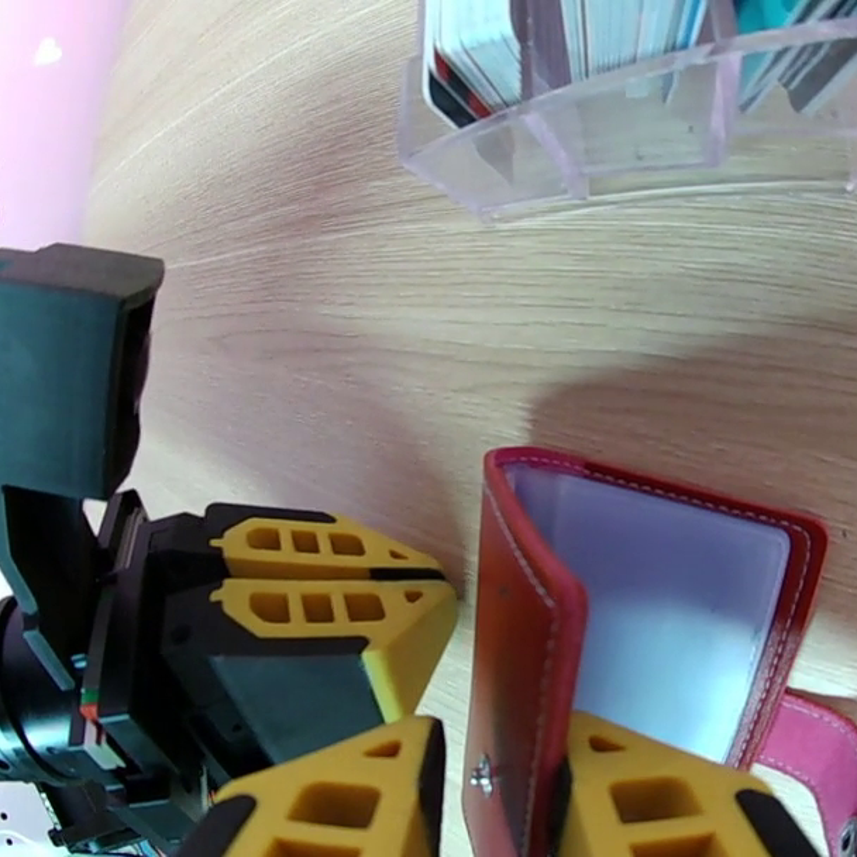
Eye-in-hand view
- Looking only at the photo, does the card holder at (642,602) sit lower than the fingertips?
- No.
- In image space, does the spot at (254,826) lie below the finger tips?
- Yes.
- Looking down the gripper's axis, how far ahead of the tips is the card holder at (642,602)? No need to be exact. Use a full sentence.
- In the pointing direction, the distance still to close between the jaws and the card holder at (642,602) is 36 millimetres.
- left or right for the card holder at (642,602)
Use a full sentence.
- Horizontally, the card holder at (642,602) is offset from the gripper to the right.
